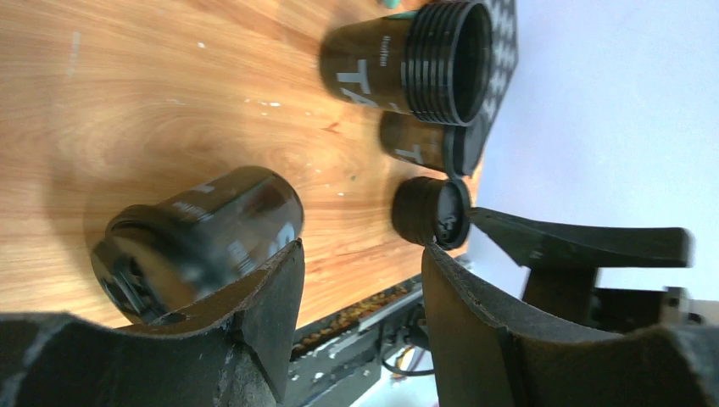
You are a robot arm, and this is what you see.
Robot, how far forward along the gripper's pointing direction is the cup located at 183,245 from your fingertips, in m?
0.012
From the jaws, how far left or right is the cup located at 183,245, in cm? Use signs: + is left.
8.3
